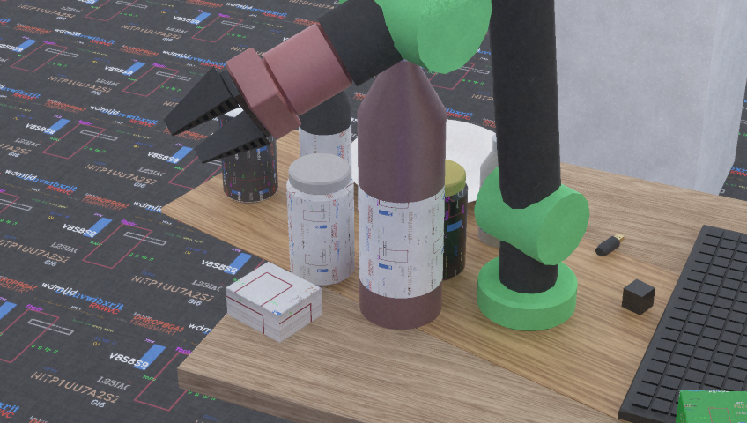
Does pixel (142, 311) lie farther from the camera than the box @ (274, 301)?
Yes.

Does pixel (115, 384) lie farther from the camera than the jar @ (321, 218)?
Yes.

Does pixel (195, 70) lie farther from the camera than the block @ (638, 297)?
Yes.

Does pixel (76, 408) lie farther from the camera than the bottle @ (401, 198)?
Yes.

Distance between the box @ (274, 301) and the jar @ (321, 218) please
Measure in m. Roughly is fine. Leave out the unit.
0.1

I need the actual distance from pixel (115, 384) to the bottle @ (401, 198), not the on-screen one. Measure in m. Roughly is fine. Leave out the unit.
1.5

